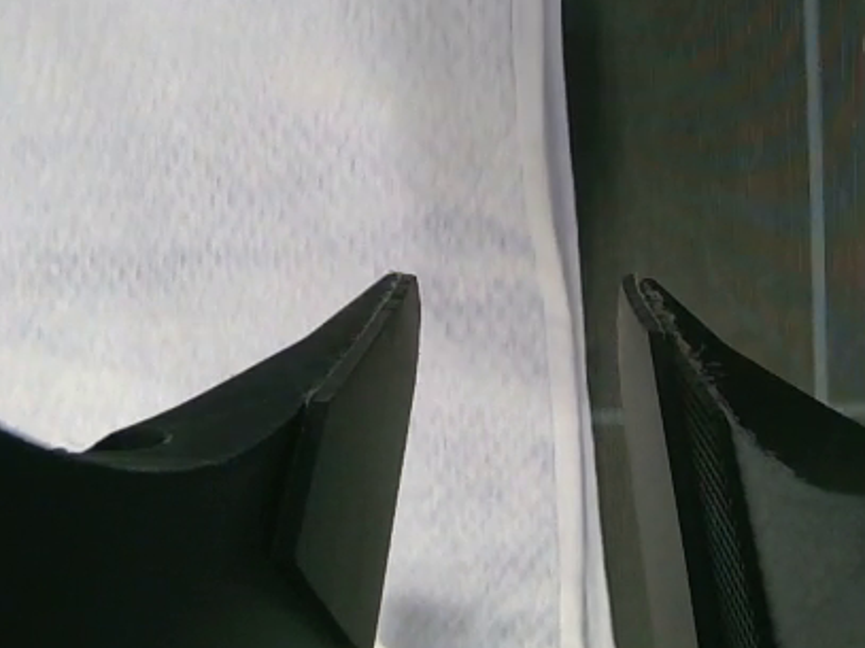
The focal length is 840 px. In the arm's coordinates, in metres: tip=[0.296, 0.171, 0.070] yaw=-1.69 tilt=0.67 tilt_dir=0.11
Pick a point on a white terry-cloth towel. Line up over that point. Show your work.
White terry-cloth towel: pixel (147, 141)
Where the gripper would land: (558, 229)
Gap right in the image ~ -0.108 m
Gap up in the image ~ 0.018 m
Image right, in the arm's axes = (cos(yaw), sin(yaw)) = (cos(-1.69), sin(-1.69)) = (-0.119, -0.993)
Image up, in the arm's axes = (-sin(yaw), cos(yaw)) = (0.993, -0.119)
Move = gap right * image right + gap up * image up = -0.108 * (-0.119, -0.993) + 0.018 * (0.993, -0.119) = (0.031, 0.105) m
New position = tip + move = (0.296, 0.171) + (0.031, 0.105) = (0.327, 0.276) m
Distance to move = sqrt(0.031**2 + 0.105**2) = 0.109 m
Lined up before moving (within 0.02 m)? 0.109 >= 0.02, so no
